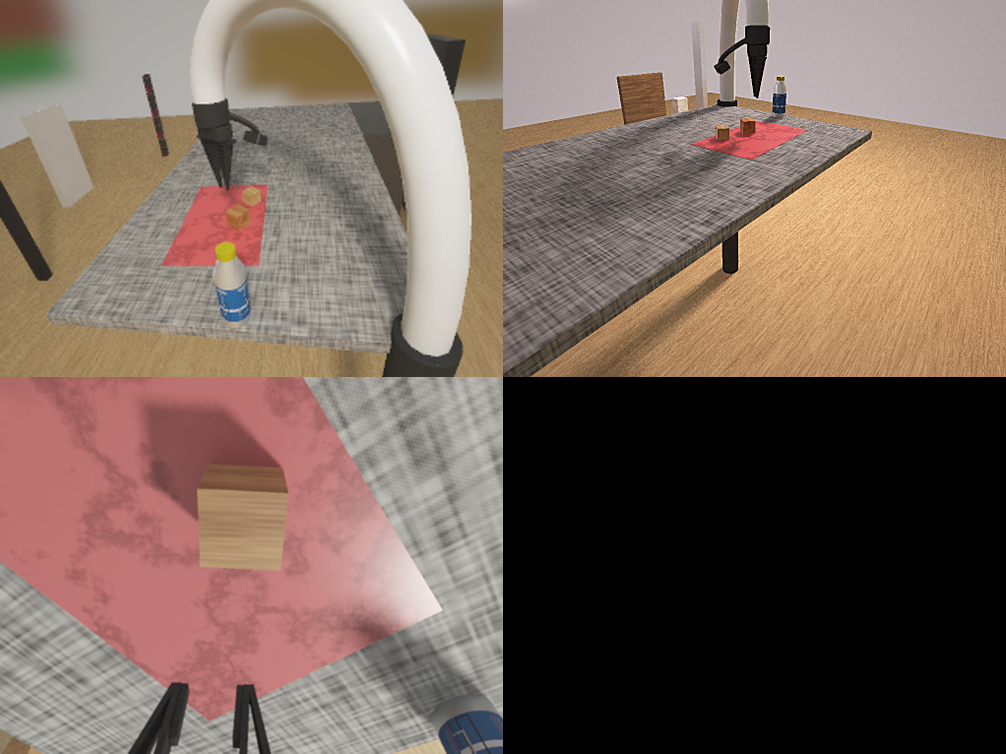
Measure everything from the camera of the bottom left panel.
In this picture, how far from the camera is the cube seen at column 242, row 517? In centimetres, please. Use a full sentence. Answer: The depth of the cube seen at column 242, row 517 is 15.7 cm.
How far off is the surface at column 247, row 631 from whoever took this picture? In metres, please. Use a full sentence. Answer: The depth of the surface at column 247, row 631 is 0.247 m.
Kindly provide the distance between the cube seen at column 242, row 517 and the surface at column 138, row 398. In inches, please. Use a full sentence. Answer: Measured point to point, the cube seen at column 242, row 517 and the surface at column 138, row 398 are 3.1 in apart.
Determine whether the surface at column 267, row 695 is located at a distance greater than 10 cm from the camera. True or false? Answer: true
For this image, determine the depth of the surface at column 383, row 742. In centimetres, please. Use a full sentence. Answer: Along the camera's viewing axis, the surface at column 383, row 742 is 31.6 cm out.
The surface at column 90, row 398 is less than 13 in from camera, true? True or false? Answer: true
